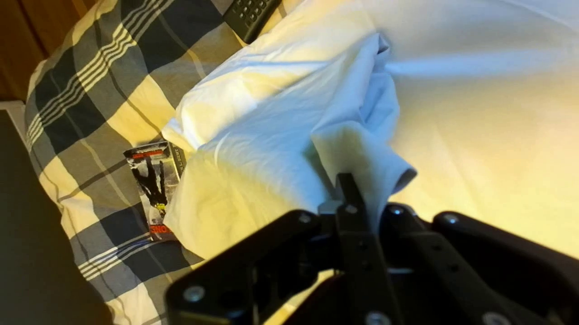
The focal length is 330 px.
<question>With the spot at pixel (560, 16) as zero, what's the depth of the spot at pixel (295, 41)?</question>
<answer>0.136 meters</answer>
<question>Estimate depth: the spot at pixel (236, 269).</question>
<answer>0.094 meters</answer>
<question>Could you work out the distance between the spot at pixel (295, 41) and the spot at pixel (236, 269)?</question>
<answer>0.344 meters</answer>
<question>Along the viewing direction, how far away is the spot at pixel (86, 71)?</question>
<answer>0.584 meters</answer>
<question>What distance separates the spot at pixel (30, 34) from the camera?</question>
<answer>1.658 meters</answer>
